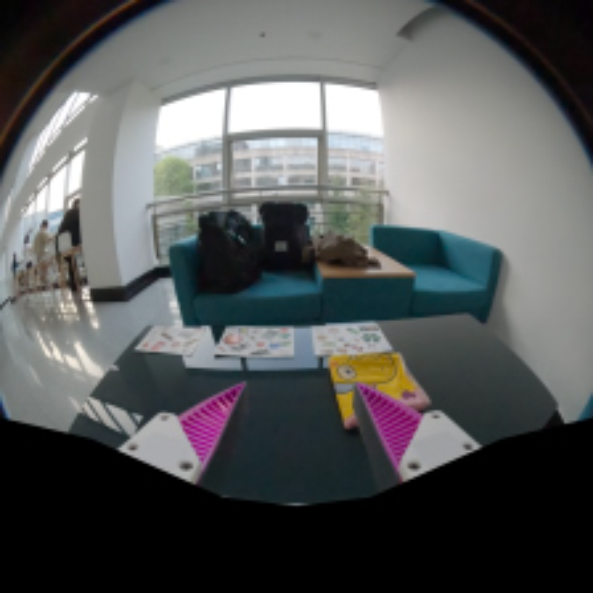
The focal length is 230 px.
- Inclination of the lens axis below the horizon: 23 deg
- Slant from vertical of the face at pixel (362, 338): 88 deg
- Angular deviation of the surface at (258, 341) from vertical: 89 deg
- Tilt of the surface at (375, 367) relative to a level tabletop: 11 deg
